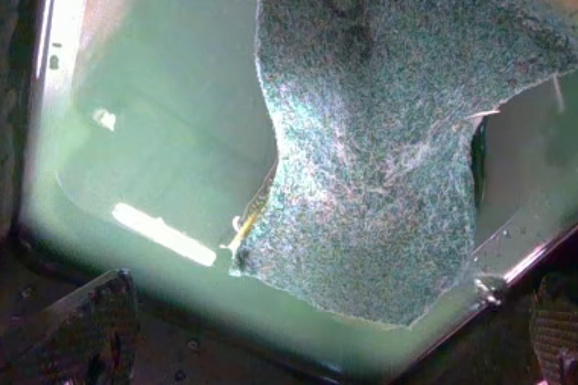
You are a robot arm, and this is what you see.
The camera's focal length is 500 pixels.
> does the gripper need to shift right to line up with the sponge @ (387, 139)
Yes.
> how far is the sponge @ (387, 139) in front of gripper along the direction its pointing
Roughly 1.0 in.
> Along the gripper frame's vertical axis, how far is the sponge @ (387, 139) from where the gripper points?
Up by 0.9 in.
